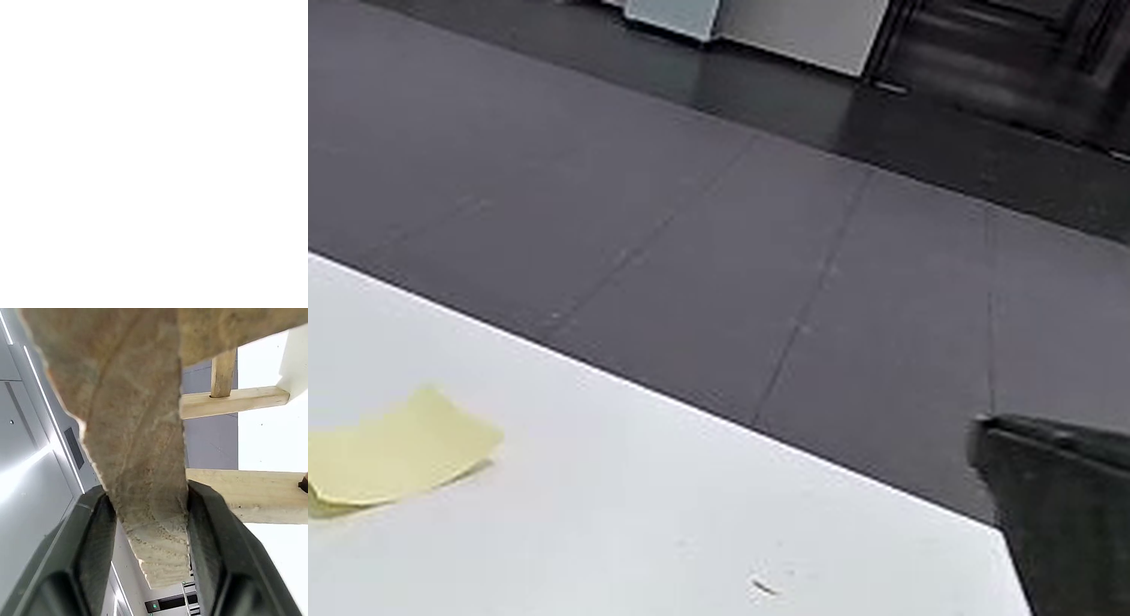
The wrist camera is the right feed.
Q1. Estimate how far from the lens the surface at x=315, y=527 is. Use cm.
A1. 30.5 centimetres

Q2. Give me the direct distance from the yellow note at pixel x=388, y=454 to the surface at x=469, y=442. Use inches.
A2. 1.4 inches

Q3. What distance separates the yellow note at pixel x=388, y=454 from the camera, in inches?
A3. 13.9 inches

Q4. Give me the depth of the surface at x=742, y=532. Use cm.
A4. 38.4 centimetres

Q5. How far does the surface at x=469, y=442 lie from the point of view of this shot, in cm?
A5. 37.4 centimetres

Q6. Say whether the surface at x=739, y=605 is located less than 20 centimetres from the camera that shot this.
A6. no

